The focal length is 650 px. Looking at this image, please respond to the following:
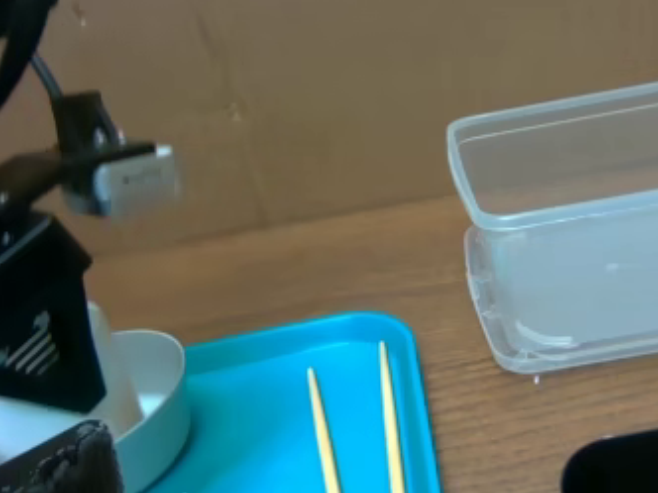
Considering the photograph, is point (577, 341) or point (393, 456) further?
point (577, 341)

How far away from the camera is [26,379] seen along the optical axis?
28.9 centimetres

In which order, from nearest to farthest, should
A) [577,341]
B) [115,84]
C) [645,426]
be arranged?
[645,426]
[577,341]
[115,84]

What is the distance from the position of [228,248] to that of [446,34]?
0.288 metres

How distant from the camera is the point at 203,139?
0.623 metres

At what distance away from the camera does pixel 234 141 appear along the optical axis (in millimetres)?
622

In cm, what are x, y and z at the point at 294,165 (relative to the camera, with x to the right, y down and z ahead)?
(-3.1, -7.9, 62.8)

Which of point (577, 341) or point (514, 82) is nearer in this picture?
point (577, 341)

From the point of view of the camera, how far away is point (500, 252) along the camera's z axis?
0.340 m

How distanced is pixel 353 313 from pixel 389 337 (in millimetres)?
34

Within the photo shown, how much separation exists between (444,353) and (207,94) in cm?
33.6

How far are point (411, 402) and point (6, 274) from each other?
21.0cm

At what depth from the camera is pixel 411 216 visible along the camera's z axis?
0.603m

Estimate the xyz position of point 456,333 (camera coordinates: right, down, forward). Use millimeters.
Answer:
(87, 58, 427)

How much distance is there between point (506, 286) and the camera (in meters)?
0.357

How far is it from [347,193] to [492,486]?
0.374 meters

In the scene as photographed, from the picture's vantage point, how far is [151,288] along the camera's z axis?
0.600 meters

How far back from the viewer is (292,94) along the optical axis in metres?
0.593

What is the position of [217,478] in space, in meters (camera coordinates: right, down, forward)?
(-0.058, 0.125, 0.363)

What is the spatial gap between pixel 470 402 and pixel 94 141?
23.9cm

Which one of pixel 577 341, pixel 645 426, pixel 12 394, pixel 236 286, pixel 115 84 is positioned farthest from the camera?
pixel 115 84

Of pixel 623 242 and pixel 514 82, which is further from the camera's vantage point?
pixel 514 82

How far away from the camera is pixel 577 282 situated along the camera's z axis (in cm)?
34.8
